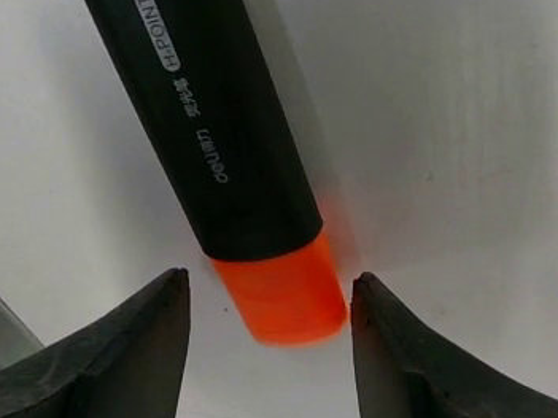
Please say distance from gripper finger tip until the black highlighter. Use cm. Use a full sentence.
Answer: The distance separating the black highlighter from the fingertips is 5.3 cm.
